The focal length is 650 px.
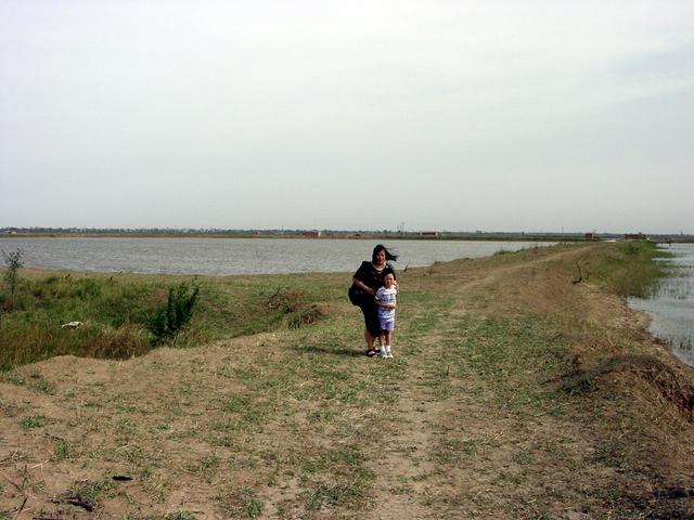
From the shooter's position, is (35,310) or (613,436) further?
(35,310)

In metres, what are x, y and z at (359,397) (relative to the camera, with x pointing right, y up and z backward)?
(0.15, -1.66, -7.89)

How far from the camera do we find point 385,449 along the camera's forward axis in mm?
6102

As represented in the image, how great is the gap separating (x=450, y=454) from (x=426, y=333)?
6752mm

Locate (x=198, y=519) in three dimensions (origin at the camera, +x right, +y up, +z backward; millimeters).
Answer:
(-1005, -1763, -4414)

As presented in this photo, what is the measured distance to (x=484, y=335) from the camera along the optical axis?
12508mm

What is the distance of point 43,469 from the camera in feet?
16.0

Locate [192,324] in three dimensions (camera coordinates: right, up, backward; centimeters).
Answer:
(-365, -152, -1535)

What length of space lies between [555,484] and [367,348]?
228 inches

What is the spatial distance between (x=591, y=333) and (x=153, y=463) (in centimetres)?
1074

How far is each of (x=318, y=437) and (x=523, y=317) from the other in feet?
32.1

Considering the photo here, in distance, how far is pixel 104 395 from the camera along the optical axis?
715cm

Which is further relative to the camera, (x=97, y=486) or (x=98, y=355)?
(x=98, y=355)

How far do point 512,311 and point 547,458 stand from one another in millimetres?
10564

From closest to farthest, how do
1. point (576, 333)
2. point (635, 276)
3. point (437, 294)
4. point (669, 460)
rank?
1. point (669, 460)
2. point (576, 333)
3. point (437, 294)
4. point (635, 276)

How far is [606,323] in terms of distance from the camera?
60.0ft

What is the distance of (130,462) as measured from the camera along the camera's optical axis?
531 centimetres

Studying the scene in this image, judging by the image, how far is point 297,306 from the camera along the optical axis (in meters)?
18.2

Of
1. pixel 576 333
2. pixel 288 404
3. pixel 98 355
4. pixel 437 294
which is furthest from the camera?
pixel 437 294

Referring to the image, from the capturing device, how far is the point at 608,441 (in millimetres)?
6250

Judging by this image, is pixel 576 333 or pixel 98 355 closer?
pixel 98 355

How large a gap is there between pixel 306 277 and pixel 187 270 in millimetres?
15273

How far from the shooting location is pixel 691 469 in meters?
5.35
